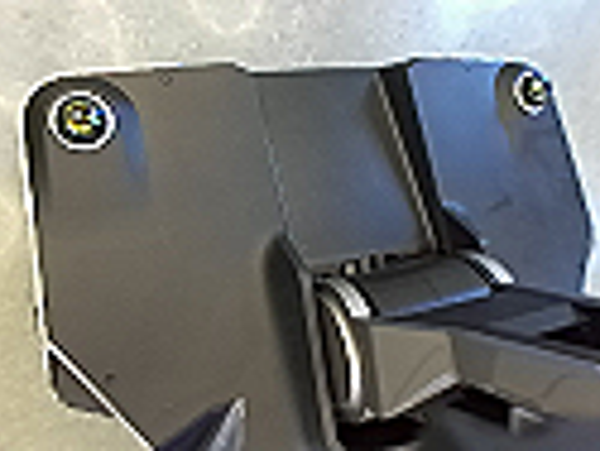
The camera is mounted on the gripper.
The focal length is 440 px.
Between the surface at [429, 170] and the surface at [261, 199], the greater distance from the camera belongs to the surface at [429, 170].
Between the surface at [112, 299] and the surface at [540, 314], the greater distance from the camera belongs to the surface at [112, 299].
Between the surface at [372, 395] and the surface at [165, 165], the greater distance from the camera belongs to the surface at [165, 165].
Relative to the camera, the surface at [160, 343] sits at a depth of 39.6 cm.
